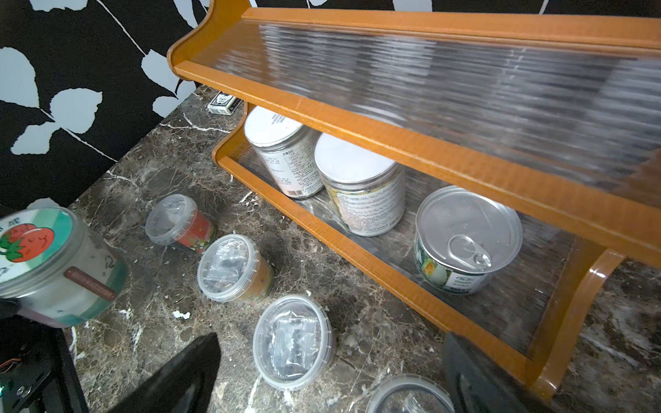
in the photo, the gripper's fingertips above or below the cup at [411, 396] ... above
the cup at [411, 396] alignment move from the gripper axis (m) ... right 0.057 and down 0.089
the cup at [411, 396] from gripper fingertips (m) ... 0.110
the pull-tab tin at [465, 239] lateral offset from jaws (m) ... right 0.107
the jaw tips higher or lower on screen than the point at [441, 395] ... higher
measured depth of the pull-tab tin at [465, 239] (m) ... 0.182
